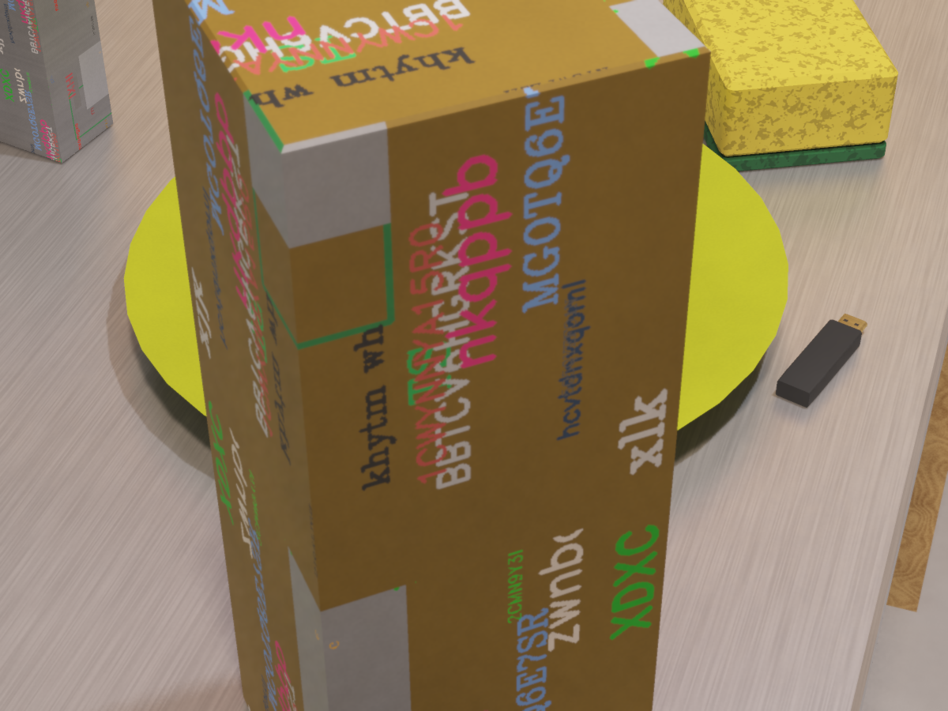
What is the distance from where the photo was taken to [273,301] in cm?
30.7

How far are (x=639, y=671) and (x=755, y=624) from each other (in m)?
0.097

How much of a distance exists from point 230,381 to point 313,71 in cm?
9.1

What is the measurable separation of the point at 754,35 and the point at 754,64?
0.019m

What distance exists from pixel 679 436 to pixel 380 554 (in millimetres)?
214

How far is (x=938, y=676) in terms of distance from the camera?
1249 mm

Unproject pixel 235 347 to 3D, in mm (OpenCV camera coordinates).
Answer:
(-45, -1, 350)

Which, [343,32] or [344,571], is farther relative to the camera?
[344,571]

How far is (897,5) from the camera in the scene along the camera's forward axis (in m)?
0.726

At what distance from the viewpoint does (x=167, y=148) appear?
65.2cm

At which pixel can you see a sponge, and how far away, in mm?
(791,81), 619 mm

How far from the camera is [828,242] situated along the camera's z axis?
607mm

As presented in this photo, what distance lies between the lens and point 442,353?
1.026ft

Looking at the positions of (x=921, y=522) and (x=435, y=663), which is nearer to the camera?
(x=435, y=663)

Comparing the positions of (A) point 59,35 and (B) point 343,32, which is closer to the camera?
(B) point 343,32

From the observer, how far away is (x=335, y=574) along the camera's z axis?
1.100 feet

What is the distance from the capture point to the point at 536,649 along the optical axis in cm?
37.3

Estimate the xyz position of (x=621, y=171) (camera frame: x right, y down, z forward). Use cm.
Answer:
(2.4, -3.0, 30.4)
